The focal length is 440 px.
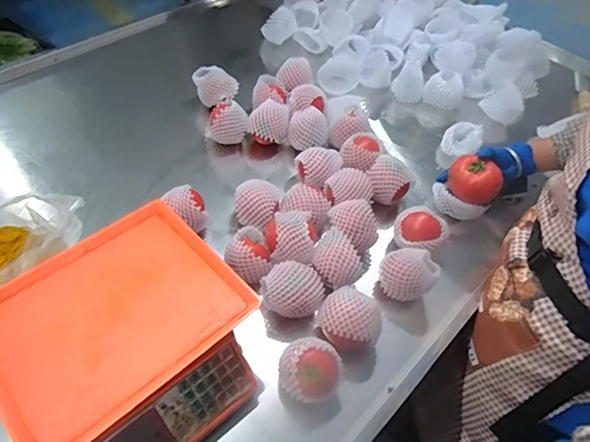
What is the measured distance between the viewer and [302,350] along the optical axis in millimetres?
579

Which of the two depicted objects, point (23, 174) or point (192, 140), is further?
point (192, 140)

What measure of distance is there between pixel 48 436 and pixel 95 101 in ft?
2.525

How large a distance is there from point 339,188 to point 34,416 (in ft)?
1.879

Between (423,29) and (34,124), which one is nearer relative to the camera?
(34,124)

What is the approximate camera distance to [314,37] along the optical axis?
1.175 m

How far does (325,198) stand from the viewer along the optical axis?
2.558 ft

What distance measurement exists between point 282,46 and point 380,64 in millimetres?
284

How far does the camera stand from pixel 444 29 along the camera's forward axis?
1156 millimetres

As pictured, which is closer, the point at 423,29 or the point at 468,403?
the point at 468,403

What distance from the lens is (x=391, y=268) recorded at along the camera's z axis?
2.318 ft

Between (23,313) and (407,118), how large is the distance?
931mm

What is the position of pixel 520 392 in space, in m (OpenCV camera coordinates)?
(0.329, 0.251, 0.661)

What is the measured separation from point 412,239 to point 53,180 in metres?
0.675

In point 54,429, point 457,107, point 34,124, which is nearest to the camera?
point 54,429

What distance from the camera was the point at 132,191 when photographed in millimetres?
825

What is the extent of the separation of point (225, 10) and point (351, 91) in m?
0.529

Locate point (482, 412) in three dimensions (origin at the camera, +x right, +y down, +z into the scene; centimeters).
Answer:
(29.6, 30.3, 71.2)

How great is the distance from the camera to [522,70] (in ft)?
3.507

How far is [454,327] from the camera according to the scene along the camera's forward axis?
26.98 inches

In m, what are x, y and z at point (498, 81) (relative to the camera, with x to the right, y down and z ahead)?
(0.482, -0.333, 1.080)

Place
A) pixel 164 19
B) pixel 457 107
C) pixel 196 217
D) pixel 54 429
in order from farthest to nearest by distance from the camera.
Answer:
pixel 164 19
pixel 457 107
pixel 196 217
pixel 54 429

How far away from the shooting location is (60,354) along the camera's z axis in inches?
19.76
